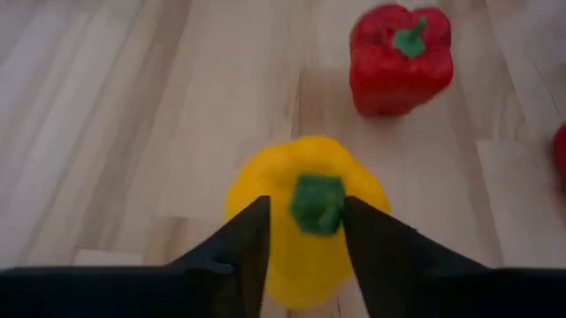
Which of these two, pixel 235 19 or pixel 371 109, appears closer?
pixel 371 109

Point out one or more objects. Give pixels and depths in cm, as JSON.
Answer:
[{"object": "yellow pepper", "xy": [304, 220], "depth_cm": 11.1}]

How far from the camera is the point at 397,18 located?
0.179 meters

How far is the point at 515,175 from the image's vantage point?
0.210 metres

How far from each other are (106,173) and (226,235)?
172 millimetres

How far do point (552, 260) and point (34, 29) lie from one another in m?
0.450

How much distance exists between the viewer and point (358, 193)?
12.7cm

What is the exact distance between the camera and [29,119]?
22.0 cm

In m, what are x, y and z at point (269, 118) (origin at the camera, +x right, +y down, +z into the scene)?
(-0.012, -0.034, 0.226)

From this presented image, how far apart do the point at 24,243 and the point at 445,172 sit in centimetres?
29.0

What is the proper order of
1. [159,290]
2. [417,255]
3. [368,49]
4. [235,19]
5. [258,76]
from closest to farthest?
1. [159,290]
2. [417,255]
3. [368,49]
4. [258,76]
5. [235,19]

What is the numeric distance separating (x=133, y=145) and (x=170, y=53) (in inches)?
3.66

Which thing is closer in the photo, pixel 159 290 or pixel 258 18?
pixel 159 290

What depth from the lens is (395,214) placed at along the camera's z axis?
0.195 m

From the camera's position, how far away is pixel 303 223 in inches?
4.39

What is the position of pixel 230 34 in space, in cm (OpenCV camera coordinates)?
(-5.0, -11.7, 26.3)

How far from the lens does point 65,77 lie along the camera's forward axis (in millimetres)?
238

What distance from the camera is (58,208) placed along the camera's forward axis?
19.2cm
